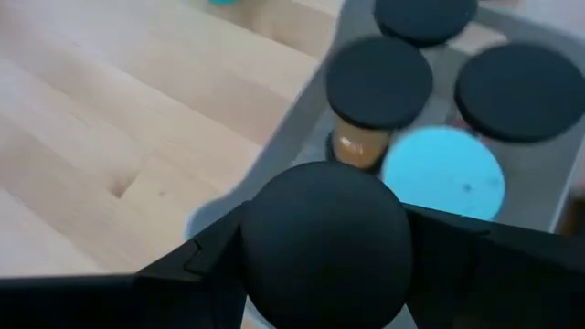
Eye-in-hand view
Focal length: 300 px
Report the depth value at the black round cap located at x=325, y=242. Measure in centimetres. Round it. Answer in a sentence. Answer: The black round cap located at x=325, y=242 has a depth from the camera of 8 centimetres.
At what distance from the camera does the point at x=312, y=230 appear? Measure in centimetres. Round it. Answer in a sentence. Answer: In camera coordinates, the point at x=312, y=230 has a depth of 8 centimetres.
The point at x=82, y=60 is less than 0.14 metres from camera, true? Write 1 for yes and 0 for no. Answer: 0
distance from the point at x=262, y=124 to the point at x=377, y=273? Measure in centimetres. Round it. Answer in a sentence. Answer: distance from the point at x=262, y=124 to the point at x=377, y=273 is roughly 19 centimetres
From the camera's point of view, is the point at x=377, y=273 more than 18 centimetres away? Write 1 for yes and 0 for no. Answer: 0
